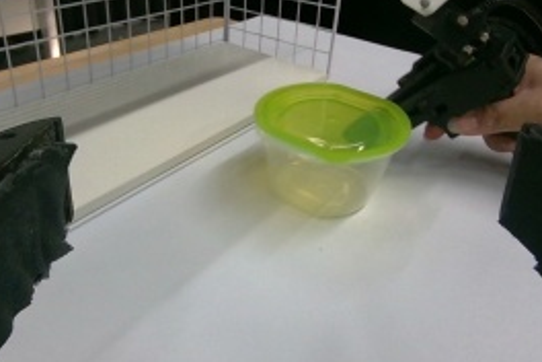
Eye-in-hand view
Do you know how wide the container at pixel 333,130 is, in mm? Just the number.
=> 97
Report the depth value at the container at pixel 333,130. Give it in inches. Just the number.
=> 13.8
